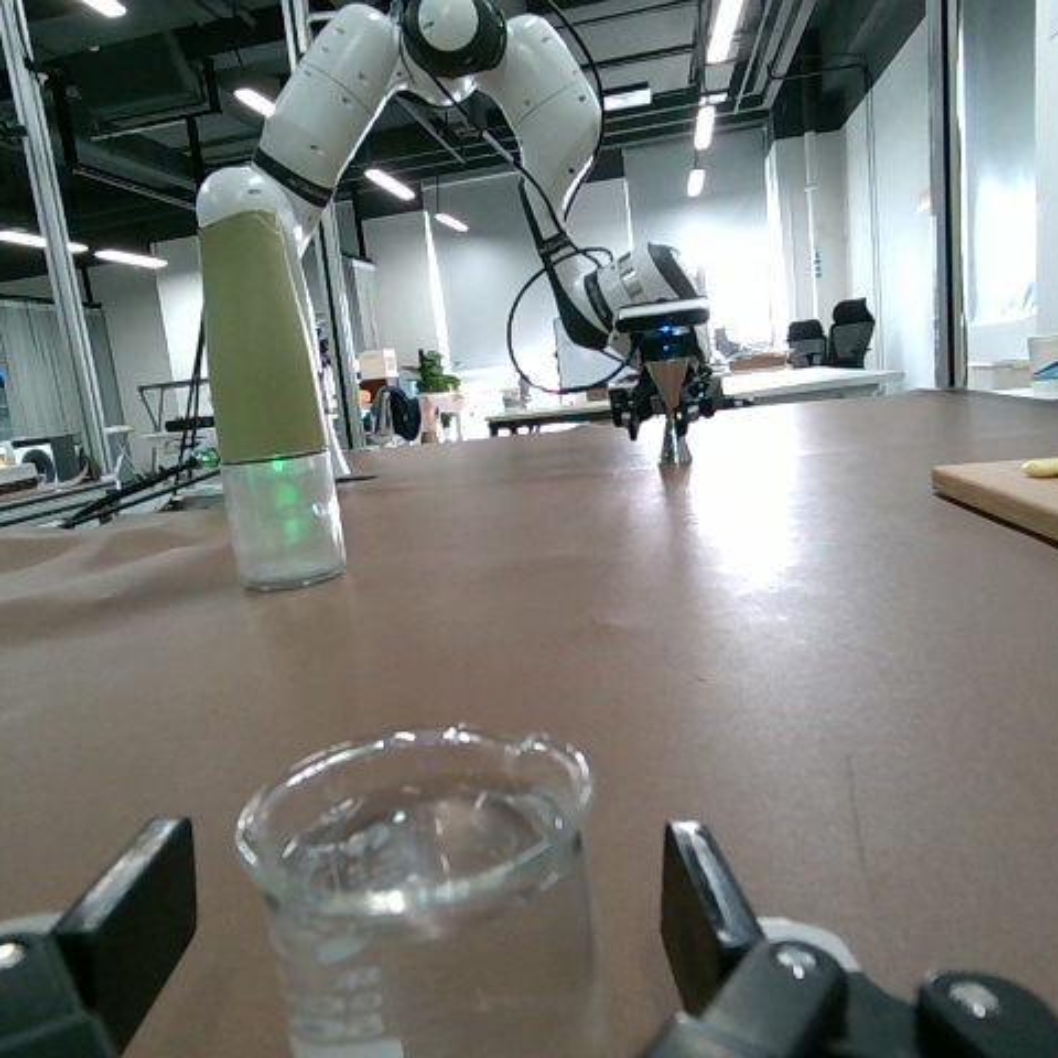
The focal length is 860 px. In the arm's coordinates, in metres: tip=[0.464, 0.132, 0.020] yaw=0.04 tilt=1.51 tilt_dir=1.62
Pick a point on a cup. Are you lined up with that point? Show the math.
Cup: pixel (415, 858)
Spot straight below the gripper: (443, 884)
Error right in the image: about -0.008 m
Error up in the image: about 0.022 m
Image right, in the arm's axes = (cos(yaw), sin(yaw)) = (cos(0.04), sin(0.04)) = (0.999, 0.040)
Image up, in the arm's axes = (-sin(yaw), cos(yaw)) = (-0.040, 0.999)
Move = error right * image right + error up * image up = -0.008 * (0.999, 0.040) + 0.022 * (-0.040, 0.999) = (-0.009, 0.022) m
New position = tip + move = (0.464, 0.132) + (-0.009, 0.022) = (0.455, 0.154) m
Length of the move = sqrt((-0.009)^2 + 0.022^2) = 0.024 m
Lined up (within 0.02 m)? 0.024 >= 0.02, so no
